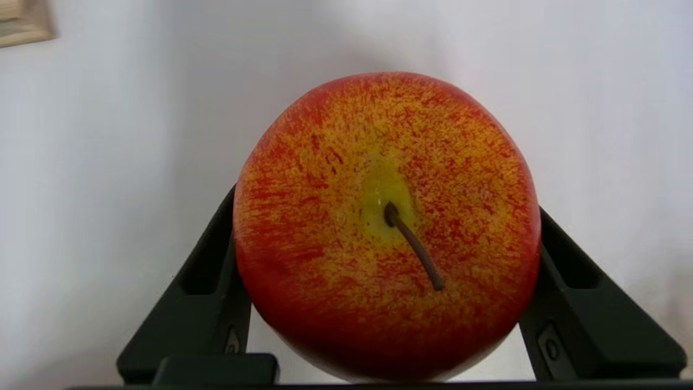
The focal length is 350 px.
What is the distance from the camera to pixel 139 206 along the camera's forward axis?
0.447 ft

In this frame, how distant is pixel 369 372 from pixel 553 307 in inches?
1.71

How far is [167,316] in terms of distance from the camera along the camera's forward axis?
0.226ft

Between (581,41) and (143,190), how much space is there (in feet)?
0.656

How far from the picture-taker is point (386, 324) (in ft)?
0.215

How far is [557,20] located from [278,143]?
0.505 ft

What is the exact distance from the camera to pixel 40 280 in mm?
131

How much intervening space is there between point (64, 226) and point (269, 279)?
0.114m

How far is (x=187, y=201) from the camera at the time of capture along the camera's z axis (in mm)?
138

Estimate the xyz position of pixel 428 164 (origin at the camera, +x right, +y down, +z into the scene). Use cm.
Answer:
(1.6, -0.7, 7.3)

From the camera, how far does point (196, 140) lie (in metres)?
0.140

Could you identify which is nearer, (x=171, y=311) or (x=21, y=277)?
(x=171, y=311)

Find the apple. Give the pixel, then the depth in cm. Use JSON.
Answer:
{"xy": [386, 227], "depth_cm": 7.1}

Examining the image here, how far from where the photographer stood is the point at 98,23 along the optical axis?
0.461ft

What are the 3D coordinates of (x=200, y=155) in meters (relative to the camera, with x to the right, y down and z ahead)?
(-0.061, -0.018, 0.140)

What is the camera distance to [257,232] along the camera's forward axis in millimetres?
72
